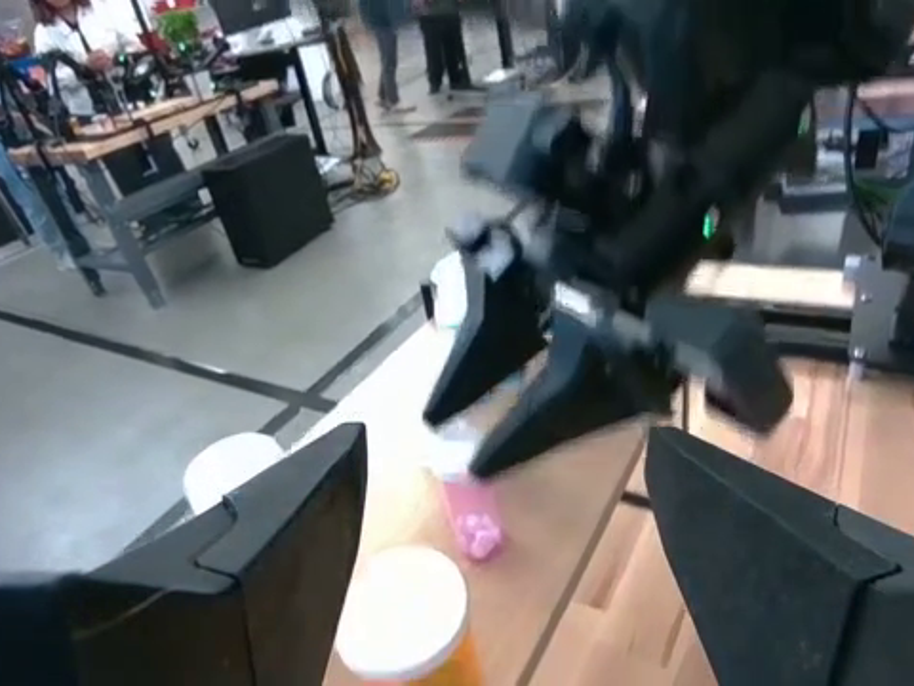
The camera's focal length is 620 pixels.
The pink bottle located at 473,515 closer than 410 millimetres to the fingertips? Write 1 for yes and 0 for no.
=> 1
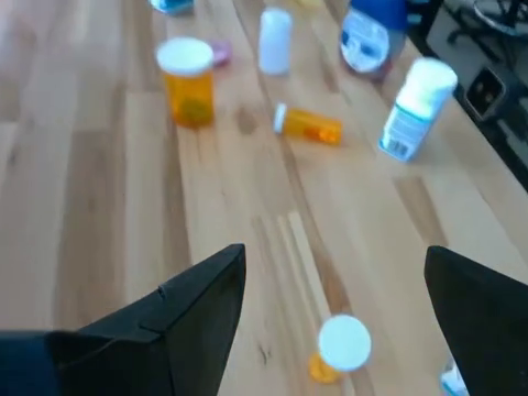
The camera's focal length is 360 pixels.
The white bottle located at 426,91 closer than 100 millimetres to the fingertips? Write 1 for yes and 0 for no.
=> 0
